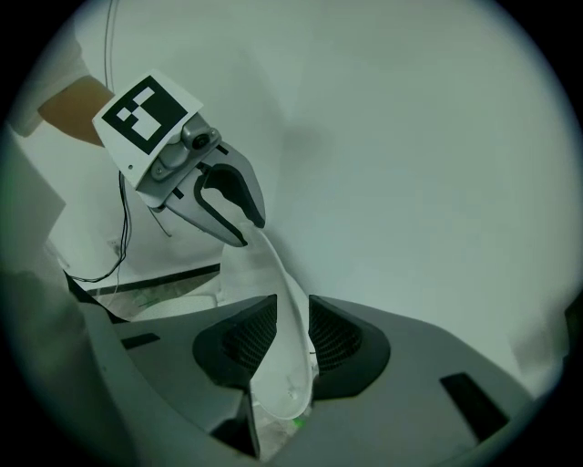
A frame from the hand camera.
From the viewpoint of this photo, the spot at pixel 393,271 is 31 centimeters away.
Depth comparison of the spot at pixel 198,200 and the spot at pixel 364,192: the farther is the spot at pixel 364,192.
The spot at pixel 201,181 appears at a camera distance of 12 centimeters.
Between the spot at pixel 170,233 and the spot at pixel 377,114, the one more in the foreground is the spot at pixel 377,114.
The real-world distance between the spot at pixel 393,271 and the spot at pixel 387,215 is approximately 15 centimeters.
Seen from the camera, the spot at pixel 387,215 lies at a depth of 31 centimeters.
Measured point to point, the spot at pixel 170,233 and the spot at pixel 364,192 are 84 centimeters apart.
